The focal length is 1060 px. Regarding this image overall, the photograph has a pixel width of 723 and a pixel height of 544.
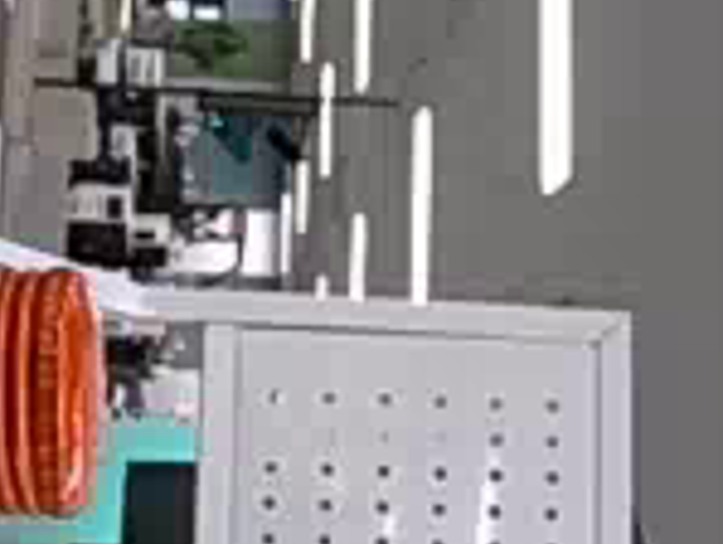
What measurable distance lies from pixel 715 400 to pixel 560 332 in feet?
9.057

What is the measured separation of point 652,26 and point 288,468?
357.0cm

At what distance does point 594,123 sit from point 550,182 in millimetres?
357

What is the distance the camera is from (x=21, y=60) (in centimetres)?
652.6

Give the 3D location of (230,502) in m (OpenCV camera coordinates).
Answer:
(-0.058, 0.102, 0.460)

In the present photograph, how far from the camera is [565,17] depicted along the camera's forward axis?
451.3cm

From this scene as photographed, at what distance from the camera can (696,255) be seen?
10.891 feet

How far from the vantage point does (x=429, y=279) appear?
603.4 cm

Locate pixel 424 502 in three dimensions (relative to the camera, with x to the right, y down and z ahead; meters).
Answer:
(0.026, 0.102, 0.475)

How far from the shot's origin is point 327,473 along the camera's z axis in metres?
0.476

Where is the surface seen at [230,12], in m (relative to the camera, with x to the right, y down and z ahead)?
(-1.308, -2.508, 10.468)

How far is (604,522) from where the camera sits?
489mm

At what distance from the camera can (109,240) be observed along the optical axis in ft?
29.228

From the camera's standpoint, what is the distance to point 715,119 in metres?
3.313

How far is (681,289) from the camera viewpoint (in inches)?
132.65

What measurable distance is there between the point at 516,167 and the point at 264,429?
14.827 feet
